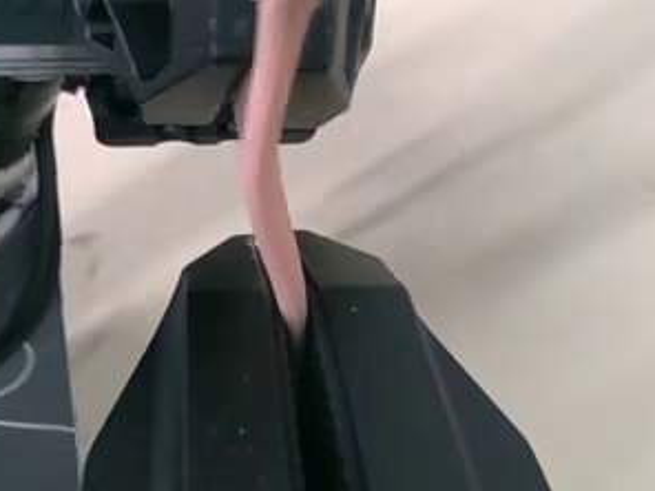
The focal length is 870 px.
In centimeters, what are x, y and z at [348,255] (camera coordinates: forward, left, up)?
(8.2, -0.2, -0.1)

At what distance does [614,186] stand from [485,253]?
0.043m

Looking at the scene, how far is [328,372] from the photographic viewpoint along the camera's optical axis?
6.9cm

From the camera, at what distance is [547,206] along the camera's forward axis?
290mm

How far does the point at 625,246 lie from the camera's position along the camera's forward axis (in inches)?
10.54

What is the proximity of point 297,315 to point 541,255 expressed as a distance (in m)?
0.213

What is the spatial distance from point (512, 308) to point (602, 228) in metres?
0.036

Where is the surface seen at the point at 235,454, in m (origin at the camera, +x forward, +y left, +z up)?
(0.062, 0.007, -0.015)

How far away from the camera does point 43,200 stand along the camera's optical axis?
12.19 inches

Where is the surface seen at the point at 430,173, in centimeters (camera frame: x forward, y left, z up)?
(32.2, -3.6, 2.6)

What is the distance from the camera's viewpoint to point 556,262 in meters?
0.275

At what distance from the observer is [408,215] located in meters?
0.313

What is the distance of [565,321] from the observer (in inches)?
10.28

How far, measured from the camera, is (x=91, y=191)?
421mm

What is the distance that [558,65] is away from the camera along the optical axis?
32.9 centimetres

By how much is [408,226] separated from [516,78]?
74 millimetres
